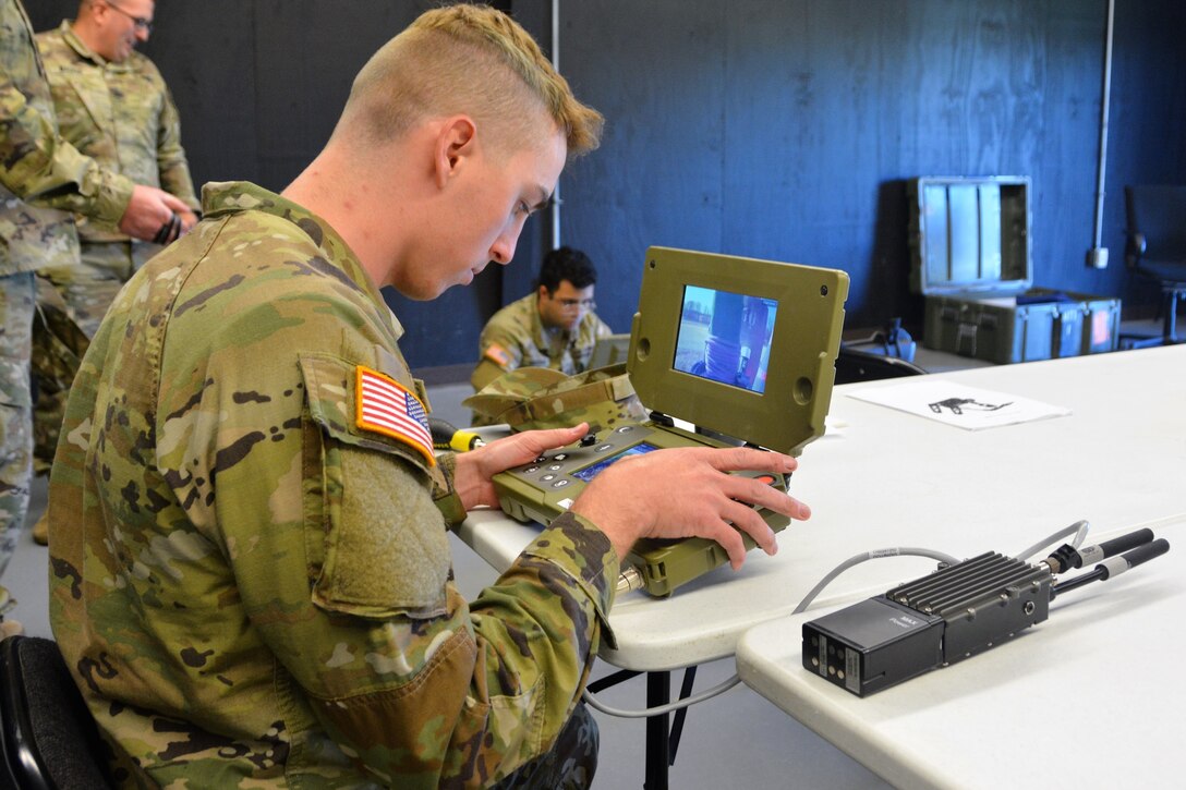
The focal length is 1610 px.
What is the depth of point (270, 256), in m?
1.449
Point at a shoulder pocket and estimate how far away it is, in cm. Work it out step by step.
Location: (372, 508)
Opposite edges: (324, 356), (402, 615)
Span in the image = √((402 − 324)² + (615 − 356)²) = 270 px
Actual span ≈ 22.8 cm
Distance = focal length × actual span ÷ span in the image = 1610 × 22.8 ÷ 270 = 136.0 cm
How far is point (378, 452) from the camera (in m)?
1.367
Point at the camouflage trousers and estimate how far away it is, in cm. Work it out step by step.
Location: (70, 330)
Opposite edges: (35, 470), (101, 244)
Span in the image = √((101 − 35)² + (470 − 244)²) = 235 px
Actual span ≈ 60.9 cm
Distance = focal length × actual span ÷ span in the image = 1610 × 60.9 ÷ 235 = 417.2 cm
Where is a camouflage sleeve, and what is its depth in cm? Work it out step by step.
Location: (391, 581)
Opposite edges: (217, 364), (534, 755)
Span in the image = √((534 − 217)² + (755 − 364)²) = 503 px
Actual span ≈ 43.1 cm
Distance = focal length × actual span ÷ span in the image = 1610 × 43.1 ÷ 503 = 138.0 cm
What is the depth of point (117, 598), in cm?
147.1
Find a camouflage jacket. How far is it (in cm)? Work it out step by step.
Location: (291, 535)
Opposite edges: (134, 279), (438, 781)
Span in the image = √((438 − 134)² + (781 − 279)²) = 587 px
Actual span ≈ 51.8 cm
Distance = focal length × actual span ÷ span in the image = 1610 × 51.8 ÷ 587 = 142.1 cm
